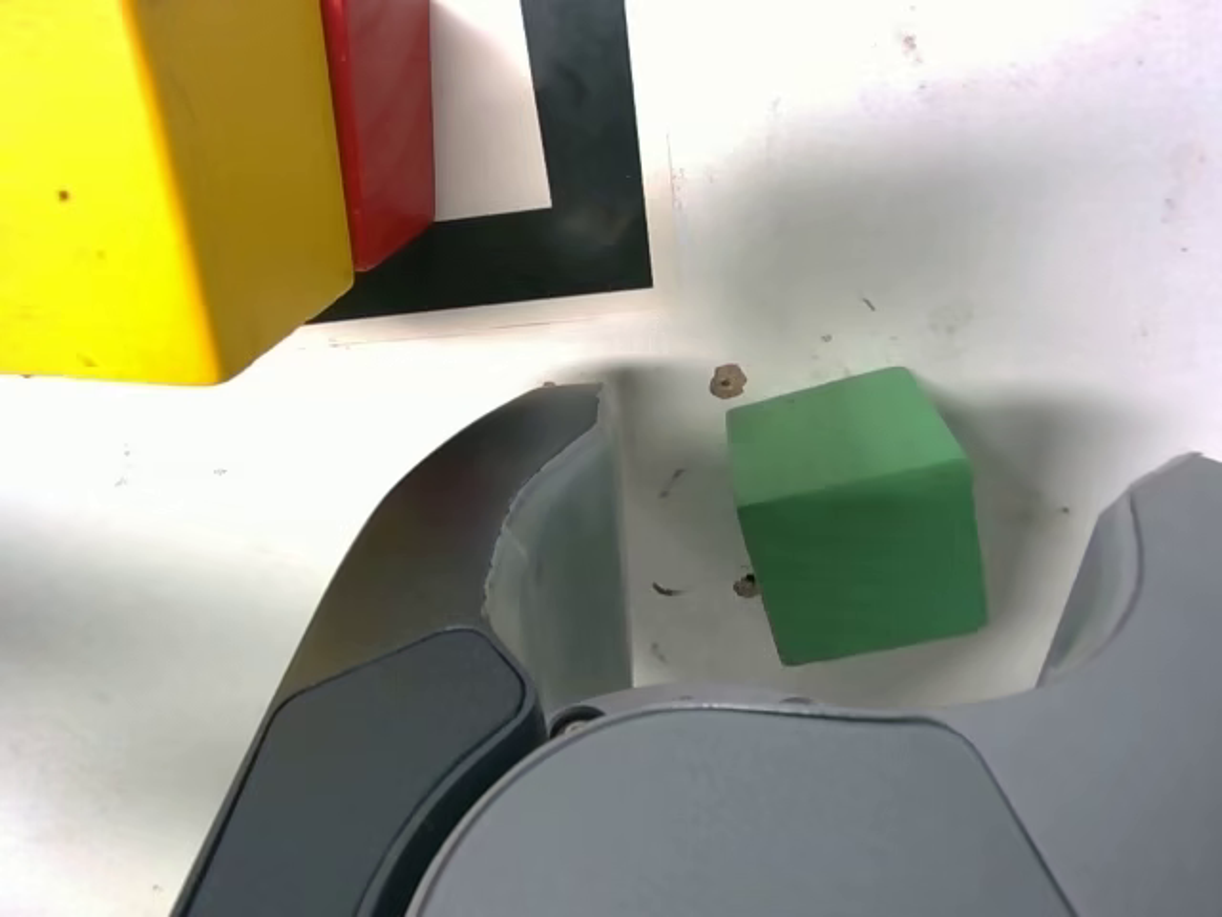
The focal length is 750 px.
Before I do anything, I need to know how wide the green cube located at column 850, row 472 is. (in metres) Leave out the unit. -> 0.039
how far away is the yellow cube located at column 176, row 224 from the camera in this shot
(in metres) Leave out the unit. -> 0.074
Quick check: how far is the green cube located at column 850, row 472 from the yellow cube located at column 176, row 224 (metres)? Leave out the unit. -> 0.106
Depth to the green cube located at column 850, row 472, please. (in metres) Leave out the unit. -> 0.130
